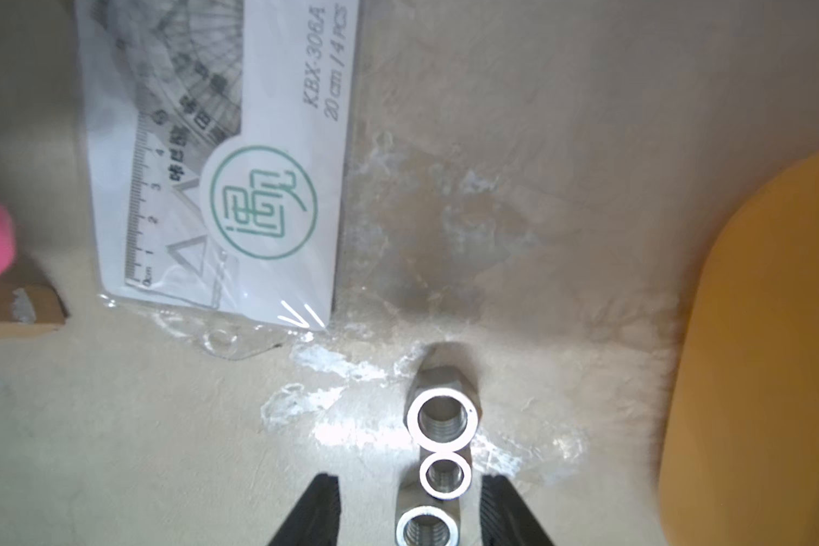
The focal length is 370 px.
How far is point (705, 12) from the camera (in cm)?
10.2
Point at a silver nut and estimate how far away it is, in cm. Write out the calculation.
Location: (443, 396)
Edge pixels: (406, 409), (477, 409)
Size in the image = 477 - 406 = 71 px
True size ~ 2.5 cm
Depth = focal length * true size / size in the image = 370 * 2.5 / 71 = 13.0 cm
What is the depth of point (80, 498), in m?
0.155
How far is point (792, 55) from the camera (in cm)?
10.3
